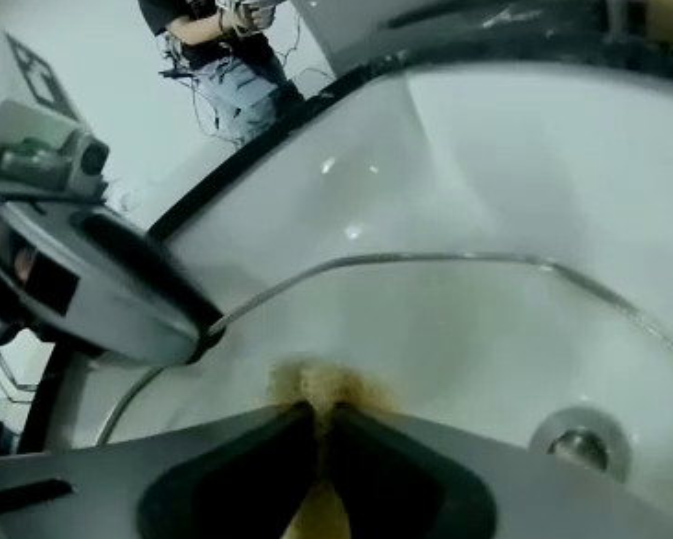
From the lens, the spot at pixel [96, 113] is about 78 cm away.
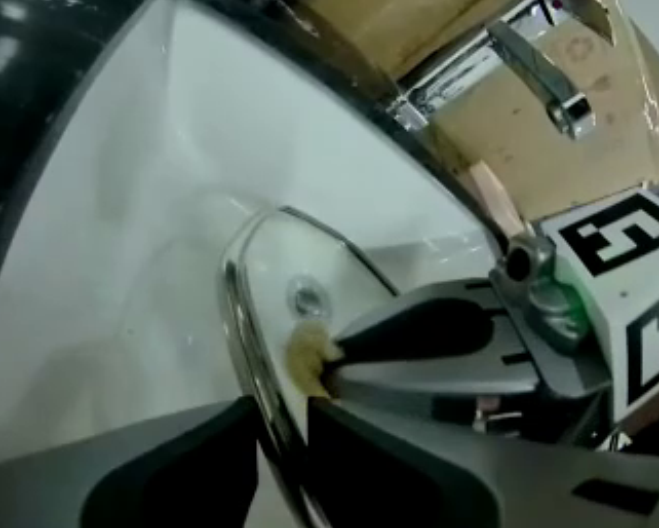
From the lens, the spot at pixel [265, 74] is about 18 cm away.
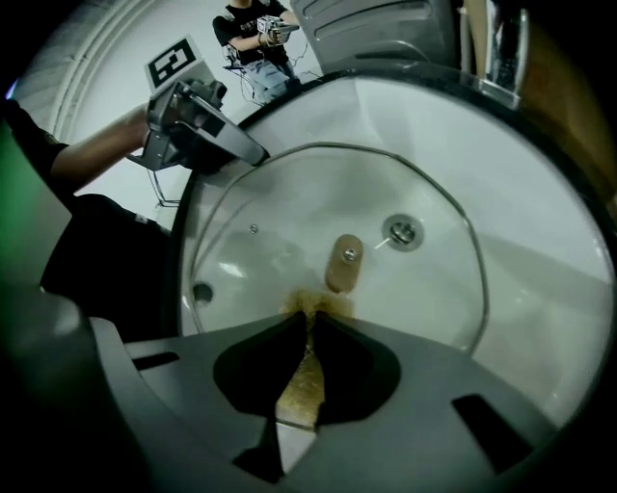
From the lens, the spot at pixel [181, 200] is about 15 cm away.
